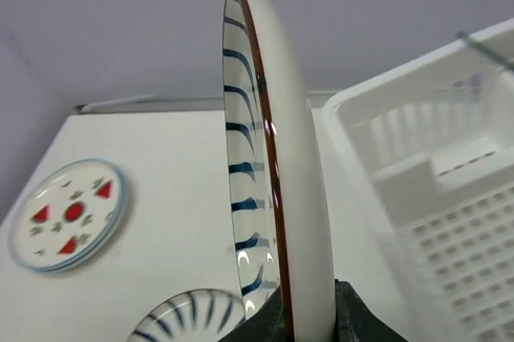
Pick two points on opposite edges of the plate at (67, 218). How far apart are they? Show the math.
Real size ≈ 20.1 cm
Edge pixels: (21, 264), (116, 168)
Apparent size = √((116 − 21)² + (264 − 168)²) = 135 px
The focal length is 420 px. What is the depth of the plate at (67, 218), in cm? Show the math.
Depth = focal length × real size / apparent size = 420 × 20.1 / 135 = 62.5 cm
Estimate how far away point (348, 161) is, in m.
0.404
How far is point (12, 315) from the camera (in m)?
0.592
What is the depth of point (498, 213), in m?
0.473
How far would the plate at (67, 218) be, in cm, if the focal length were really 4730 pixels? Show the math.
Depth = focal length × real size / apparent size = 4730 × 20.1 / 135 = 704.2 cm
